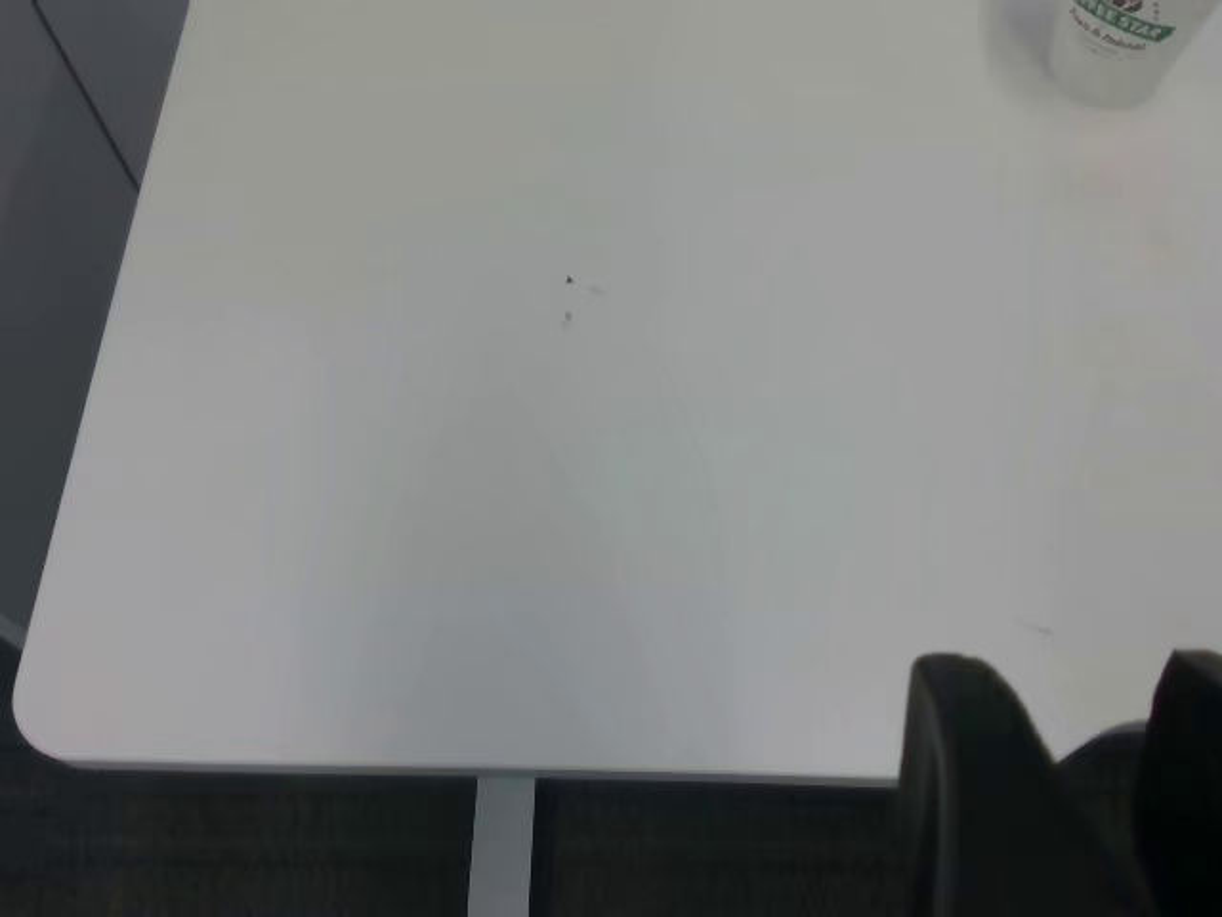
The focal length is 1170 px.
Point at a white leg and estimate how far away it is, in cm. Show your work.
Position in the image: (503, 835)
Edges: (472, 845), (532, 848)
Size in the image = √((532 - 472)² + (848 - 845)²) = 60 px
Physical size ≈ 6.1 cm
Distance = focal length × physical size / size in the image = 1170 × 6.1 / 60 = 119.0 cm
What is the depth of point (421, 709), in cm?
47.3
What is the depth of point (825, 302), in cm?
55.5
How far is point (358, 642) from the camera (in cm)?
48.5
